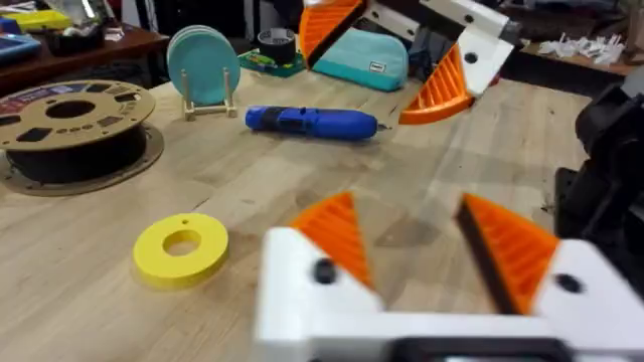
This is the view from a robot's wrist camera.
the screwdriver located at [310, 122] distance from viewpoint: 55.6 centimetres.
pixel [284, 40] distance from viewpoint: 81.5 centimetres.
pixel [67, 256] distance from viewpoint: 35.9 centimetres.
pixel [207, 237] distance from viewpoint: 37.1 centimetres.
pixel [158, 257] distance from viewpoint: 34.5 centimetres.
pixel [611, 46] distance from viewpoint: 162.3 centimetres.
